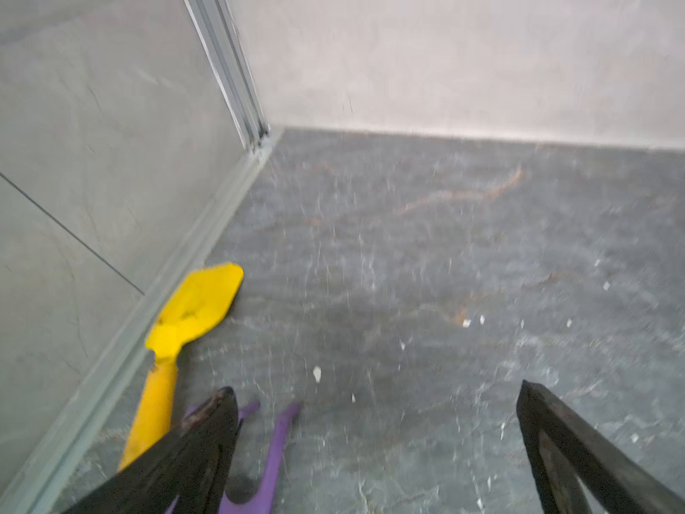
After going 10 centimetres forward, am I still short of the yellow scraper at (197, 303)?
yes
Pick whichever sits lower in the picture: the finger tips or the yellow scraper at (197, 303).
the finger tips
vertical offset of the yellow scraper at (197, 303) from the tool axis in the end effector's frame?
down by 6.4 centimetres
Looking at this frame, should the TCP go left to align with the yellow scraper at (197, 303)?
yes
